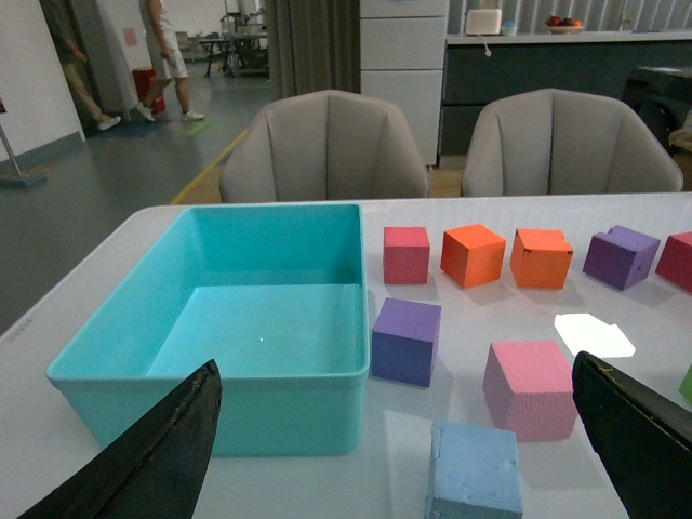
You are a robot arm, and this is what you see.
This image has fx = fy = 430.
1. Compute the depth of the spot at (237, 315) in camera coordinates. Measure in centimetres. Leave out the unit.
54.9
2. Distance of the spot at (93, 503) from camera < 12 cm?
Yes
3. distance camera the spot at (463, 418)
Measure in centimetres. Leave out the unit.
39.7
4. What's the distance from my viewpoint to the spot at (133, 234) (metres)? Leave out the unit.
0.773
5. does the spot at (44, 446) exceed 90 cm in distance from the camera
No
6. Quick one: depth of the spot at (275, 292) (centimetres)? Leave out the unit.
59.0
